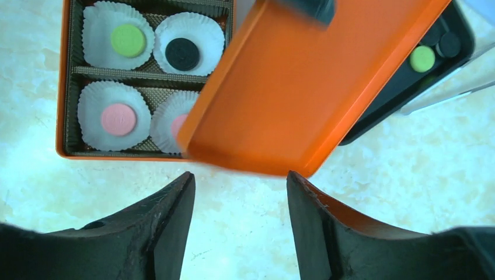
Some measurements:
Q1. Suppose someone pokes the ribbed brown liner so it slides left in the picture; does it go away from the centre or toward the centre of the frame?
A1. away from the centre

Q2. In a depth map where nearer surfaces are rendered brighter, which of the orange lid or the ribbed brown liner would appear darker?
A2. the ribbed brown liner

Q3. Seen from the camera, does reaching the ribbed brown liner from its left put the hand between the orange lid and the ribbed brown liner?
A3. no

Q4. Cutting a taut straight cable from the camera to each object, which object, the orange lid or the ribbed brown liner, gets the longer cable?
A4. the ribbed brown liner

